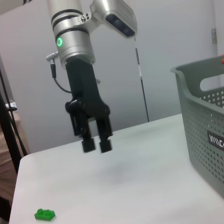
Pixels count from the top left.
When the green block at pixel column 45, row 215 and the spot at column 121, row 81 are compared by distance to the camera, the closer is the green block at pixel column 45, row 215.
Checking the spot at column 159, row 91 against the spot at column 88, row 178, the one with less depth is the spot at column 88, row 178.
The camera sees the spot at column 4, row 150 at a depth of 1363 mm.
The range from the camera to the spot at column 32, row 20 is 882 mm.
